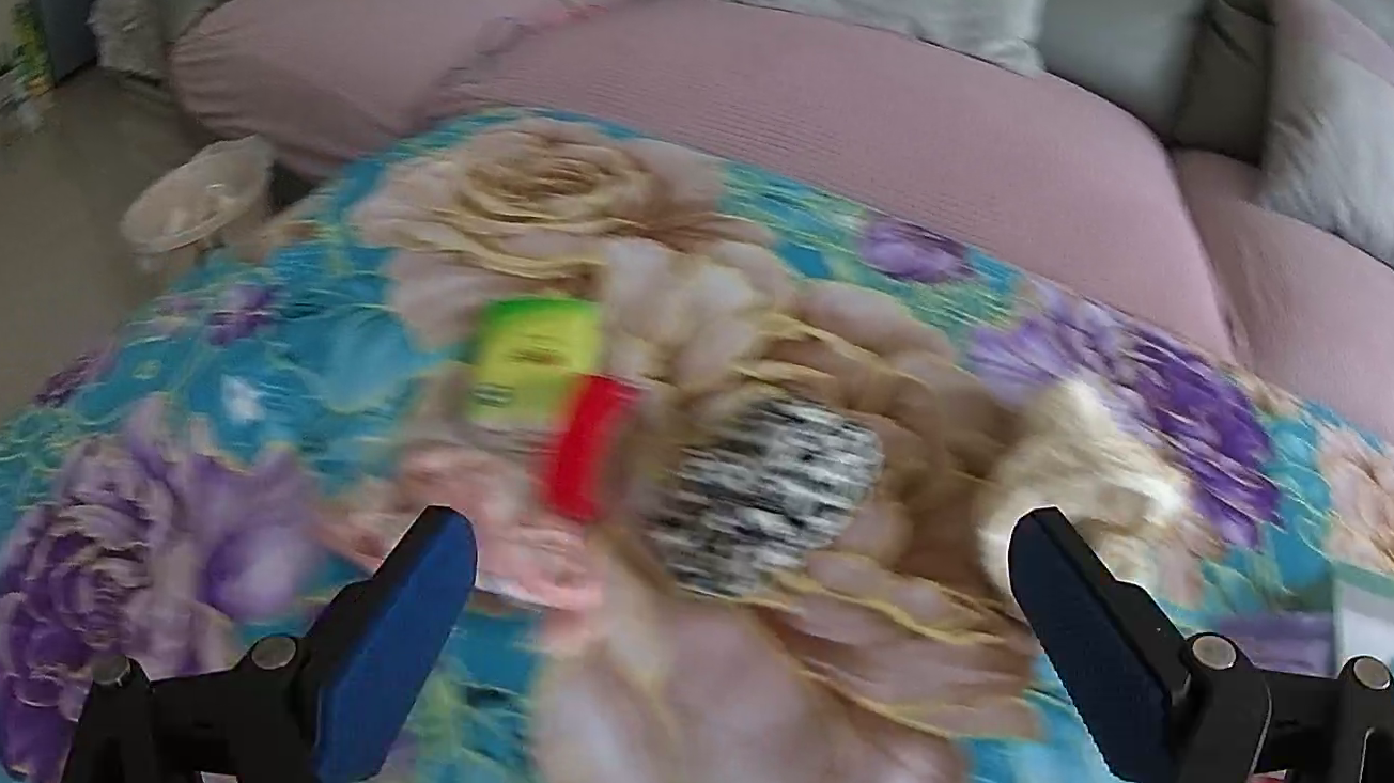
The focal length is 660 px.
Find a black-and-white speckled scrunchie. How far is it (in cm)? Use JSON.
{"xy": [769, 498], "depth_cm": 20.8}
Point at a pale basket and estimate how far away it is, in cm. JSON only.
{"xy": [197, 204], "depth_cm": 67.4}
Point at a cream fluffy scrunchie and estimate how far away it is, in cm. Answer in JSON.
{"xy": [1084, 482], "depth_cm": 21.8}
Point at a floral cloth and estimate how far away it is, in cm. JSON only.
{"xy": [207, 450], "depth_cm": 21.4}
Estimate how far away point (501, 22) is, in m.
0.681
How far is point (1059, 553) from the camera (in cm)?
9.1
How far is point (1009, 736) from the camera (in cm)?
17.8
